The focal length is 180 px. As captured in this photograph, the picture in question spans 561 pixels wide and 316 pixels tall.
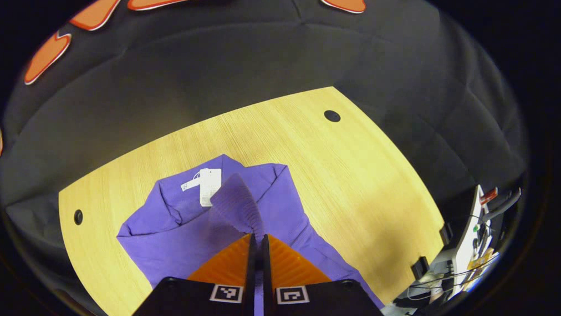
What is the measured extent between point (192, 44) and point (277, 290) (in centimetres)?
36.2

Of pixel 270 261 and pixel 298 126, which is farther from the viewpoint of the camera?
pixel 298 126

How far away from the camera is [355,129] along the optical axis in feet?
1.730

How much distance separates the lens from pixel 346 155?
0.460 metres

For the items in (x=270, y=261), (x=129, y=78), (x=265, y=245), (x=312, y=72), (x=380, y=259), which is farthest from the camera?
(x=312, y=72)

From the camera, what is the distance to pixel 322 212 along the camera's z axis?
365 mm

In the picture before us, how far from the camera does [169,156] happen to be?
396 millimetres

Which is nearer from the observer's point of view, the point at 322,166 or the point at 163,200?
the point at 163,200

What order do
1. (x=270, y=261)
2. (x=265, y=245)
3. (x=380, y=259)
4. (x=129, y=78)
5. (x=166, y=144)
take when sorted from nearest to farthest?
1. (x=270, y=261)
2. (x=265, y=245)
3. (x=129, y=78)
4. (x=380, y=259)
5. (x=166, y=144)

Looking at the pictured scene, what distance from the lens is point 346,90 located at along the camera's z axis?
605mm

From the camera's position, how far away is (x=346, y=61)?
46.0cm

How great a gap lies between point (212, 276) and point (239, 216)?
9.2cm

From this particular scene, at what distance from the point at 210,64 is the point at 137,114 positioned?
0.657 feet

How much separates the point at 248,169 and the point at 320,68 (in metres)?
0.391

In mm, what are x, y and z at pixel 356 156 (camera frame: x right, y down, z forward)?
(213, -7, 467)

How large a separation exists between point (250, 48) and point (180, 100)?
0.198 meters

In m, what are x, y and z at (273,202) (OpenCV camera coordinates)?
(-0.014, 0.105, 0.355)

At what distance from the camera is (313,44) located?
34.4 centimetres

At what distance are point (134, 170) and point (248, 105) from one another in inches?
15.51

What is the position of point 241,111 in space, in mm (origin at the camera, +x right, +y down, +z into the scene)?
(-110, -155, 496)

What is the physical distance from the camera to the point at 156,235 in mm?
275

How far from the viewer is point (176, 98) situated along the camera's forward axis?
1.033ft

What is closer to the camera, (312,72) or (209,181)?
(209,181)
